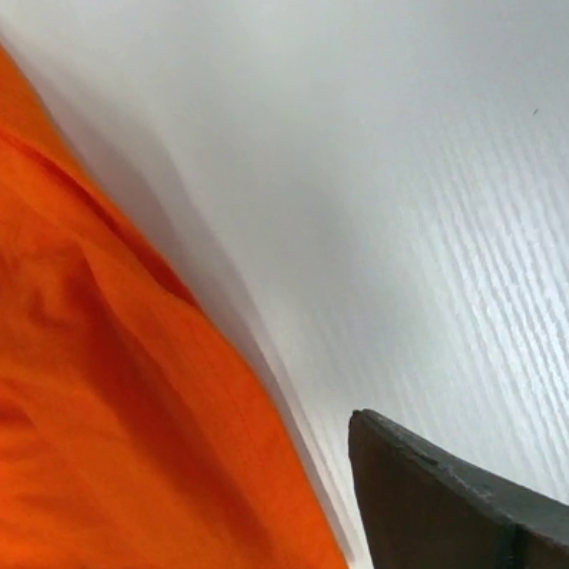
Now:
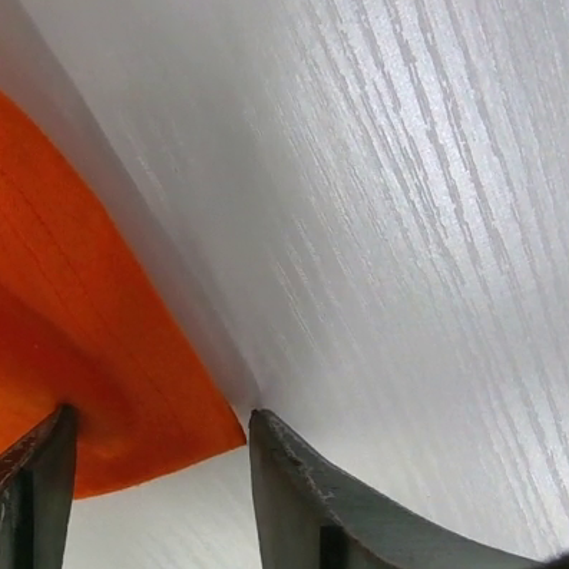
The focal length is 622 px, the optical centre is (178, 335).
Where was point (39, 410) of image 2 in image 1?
[216, 538]
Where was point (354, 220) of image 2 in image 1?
[432, 447]
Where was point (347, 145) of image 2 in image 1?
[430, 404]
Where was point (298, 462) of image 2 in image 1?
on the gripper
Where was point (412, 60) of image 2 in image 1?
[470, 364]
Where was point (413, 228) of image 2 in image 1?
[469, 458]
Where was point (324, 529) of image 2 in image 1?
on the gripper
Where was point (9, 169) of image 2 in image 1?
[232, 390]
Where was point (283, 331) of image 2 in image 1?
hidden
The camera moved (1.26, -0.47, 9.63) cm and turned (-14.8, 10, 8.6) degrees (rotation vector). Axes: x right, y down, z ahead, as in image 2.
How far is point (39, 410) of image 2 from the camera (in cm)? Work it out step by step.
In image 1: (216, 538)
Lens distortion: small
Corrected for the turn = (216, 538) rotated by (14.8, -10, -8.6) degrees = (125, 371)
Shift in x = 125 - 39 = 86 px
Pixels from centre = 125 - 178 = -53 px
Depth = (focal length * move right - pixels from centre * move ahead) / shift = (622 * 1.26 - (-53) * 9.63) / 86 = (783.72 - (-510.39)) / 86 = 1294.11 / 86 = 15.0 cm
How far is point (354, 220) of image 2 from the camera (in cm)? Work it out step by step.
In image 1: (432, 447)
Lens distortion: small
Corrected for the turn = (432, 447) rotated by (14.8, -10, -8.6) degrees = (313, 255)
Shift in x = 313 - 354 = -41 px
Pixels from centre = 313 - 178 = 135 px
Depth = (focal length * move right - pixels from centre * move ahead) / shift = (622 * 1.26 - 135 * 9.63) / (-41) = (783.72 - 1300.05) / (-41) = -516.33 / (-41) = 12.6 cm
